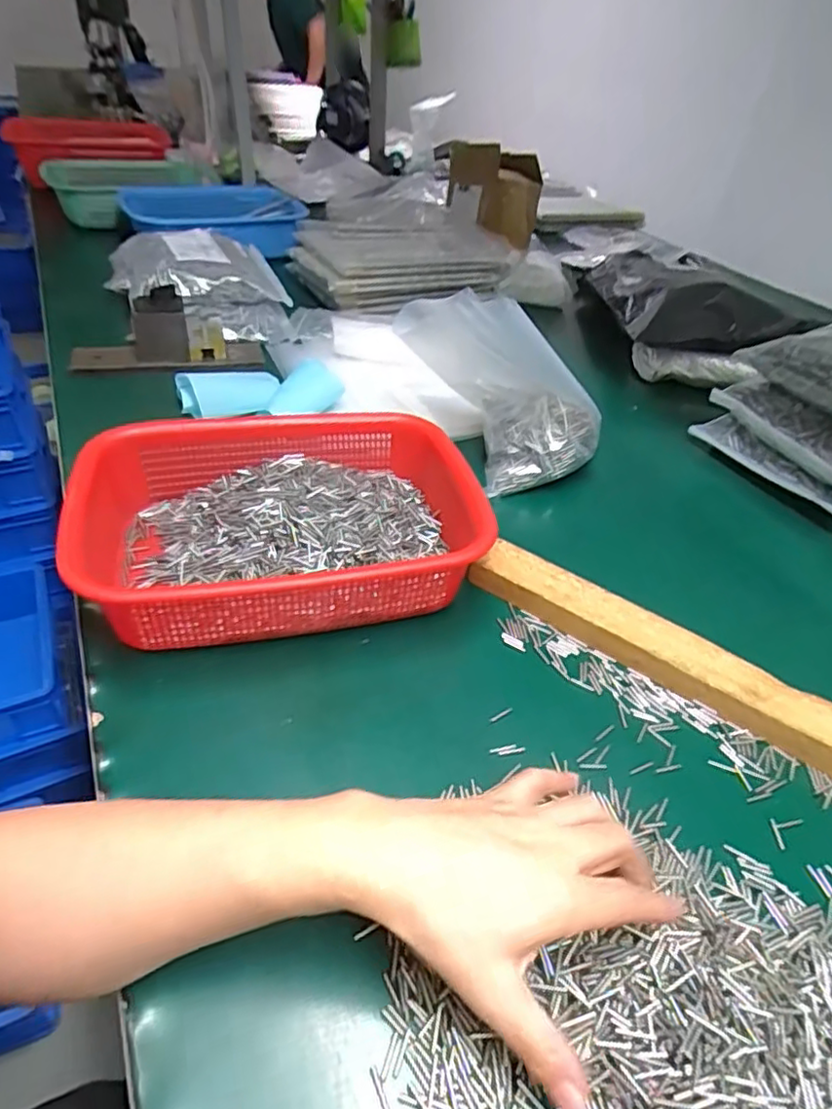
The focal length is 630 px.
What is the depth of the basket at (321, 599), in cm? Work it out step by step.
Opposite edges: (54, 558), (497, 522)
True size ≈ 34.8 cm
Size in pixels = √((497 - 54)² + (558 - 522)²) = 444 px
Depth = focal length × true size / size in pixels = 630 × 34.8 / 444 = 49.4 cm
